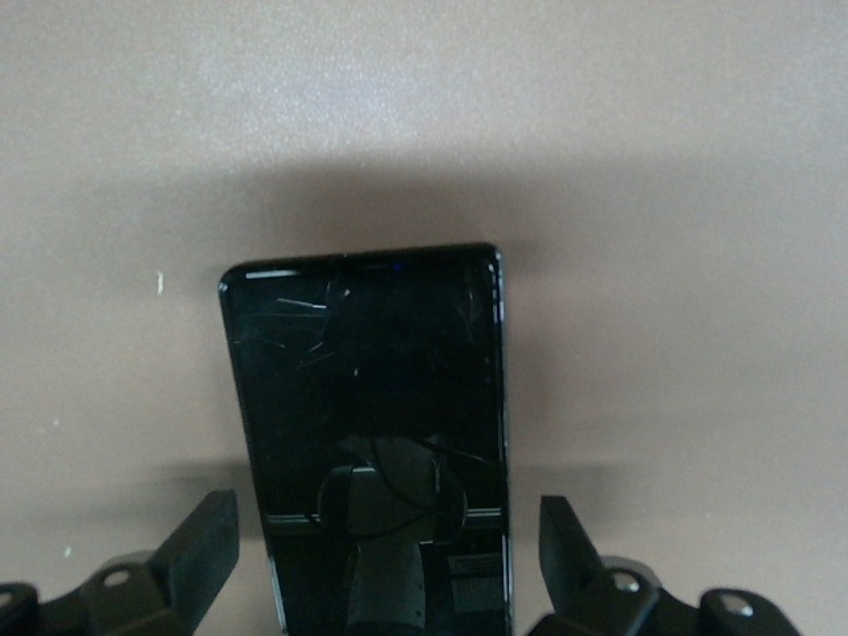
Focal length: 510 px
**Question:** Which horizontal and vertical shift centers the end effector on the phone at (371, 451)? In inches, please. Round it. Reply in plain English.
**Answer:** 0 inches to the left and 1 inch up in the gripper's own frame.

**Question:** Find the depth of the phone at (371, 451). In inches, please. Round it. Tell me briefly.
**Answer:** Maybe 5 inches.

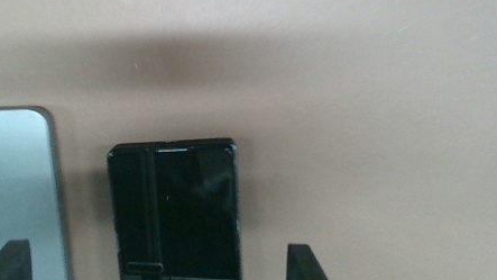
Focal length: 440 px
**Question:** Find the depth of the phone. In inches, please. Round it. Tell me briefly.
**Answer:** Maybe 10 inches.

